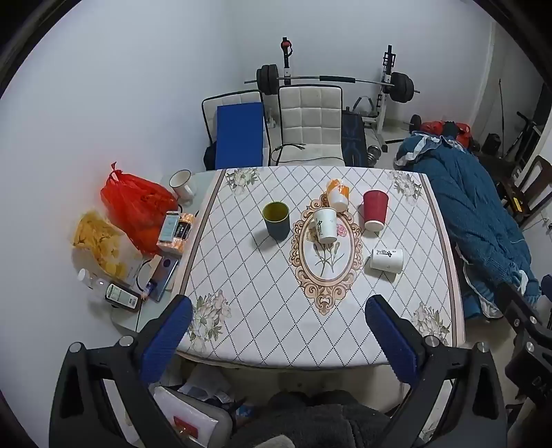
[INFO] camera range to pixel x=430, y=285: 20.0 inches
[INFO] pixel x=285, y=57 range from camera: 57.8 inches
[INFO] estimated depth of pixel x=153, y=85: 26.3 inches
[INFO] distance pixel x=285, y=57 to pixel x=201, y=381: 100.9 inches
